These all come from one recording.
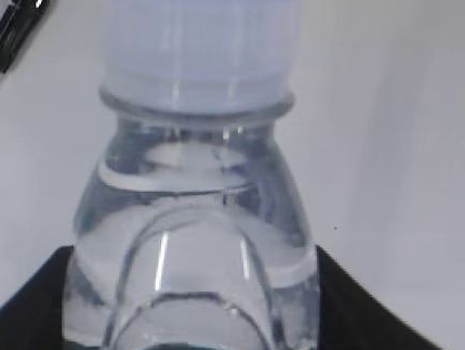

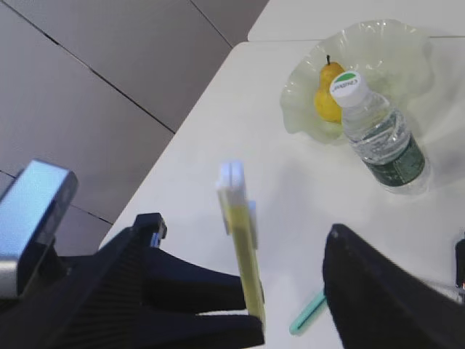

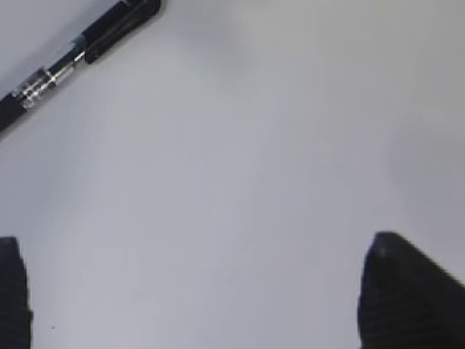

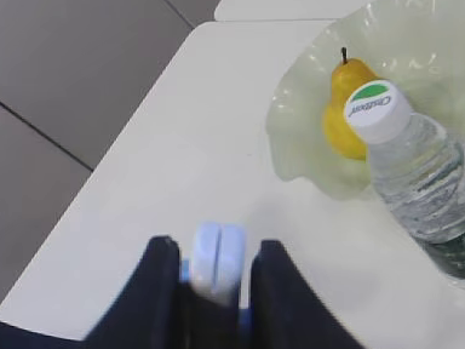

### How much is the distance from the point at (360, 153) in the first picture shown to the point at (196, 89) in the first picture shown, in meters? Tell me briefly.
Around 0.094 m.

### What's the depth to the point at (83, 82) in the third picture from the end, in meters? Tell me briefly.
1.113 m, roughly.

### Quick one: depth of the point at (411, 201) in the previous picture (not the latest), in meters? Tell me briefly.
0.351 m from the camera.

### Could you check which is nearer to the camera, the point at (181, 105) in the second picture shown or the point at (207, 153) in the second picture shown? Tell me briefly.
The point at (207, 153) in the second picture shown.

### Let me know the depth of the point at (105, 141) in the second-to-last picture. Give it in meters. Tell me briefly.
Depth: 0.313 m.

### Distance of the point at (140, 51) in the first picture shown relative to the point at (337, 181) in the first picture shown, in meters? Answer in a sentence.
I'd say 0.125 m.

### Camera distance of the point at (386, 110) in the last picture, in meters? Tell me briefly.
0.311 m, roughly.

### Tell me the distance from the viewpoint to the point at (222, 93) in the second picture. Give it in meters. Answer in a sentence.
The point at (222, 93) in the second picture sits about 0.836 m away.

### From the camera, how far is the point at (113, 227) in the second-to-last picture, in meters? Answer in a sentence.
That's 0.317 m.

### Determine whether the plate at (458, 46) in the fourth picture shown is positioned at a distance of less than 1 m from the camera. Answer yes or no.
Yes.

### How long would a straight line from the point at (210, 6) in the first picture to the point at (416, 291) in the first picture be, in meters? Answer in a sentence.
It's about 0.190 m.

